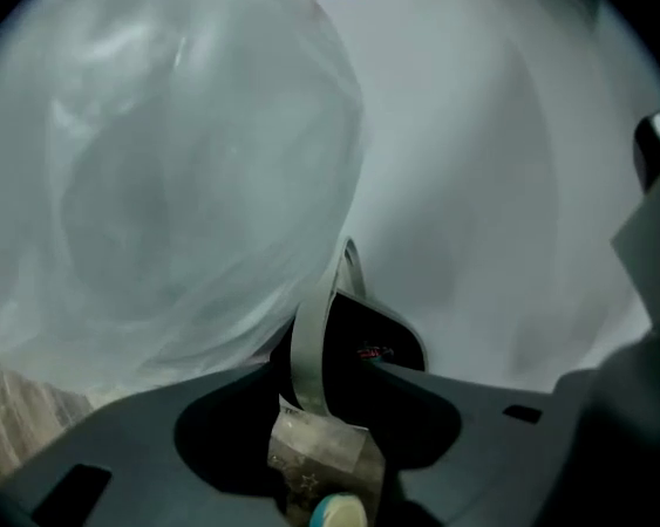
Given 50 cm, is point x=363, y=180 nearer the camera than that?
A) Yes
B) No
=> A) Yes
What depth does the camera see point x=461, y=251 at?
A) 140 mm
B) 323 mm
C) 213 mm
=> C) 213 mm
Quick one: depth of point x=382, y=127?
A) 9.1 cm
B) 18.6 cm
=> B) 18.6 cm
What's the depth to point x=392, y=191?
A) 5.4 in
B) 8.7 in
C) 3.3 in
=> B) 8.7 in
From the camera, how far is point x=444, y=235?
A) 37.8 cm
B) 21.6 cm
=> B) 21.6 cm
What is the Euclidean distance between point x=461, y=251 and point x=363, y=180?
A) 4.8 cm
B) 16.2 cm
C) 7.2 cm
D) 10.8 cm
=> B) 16.2 cm
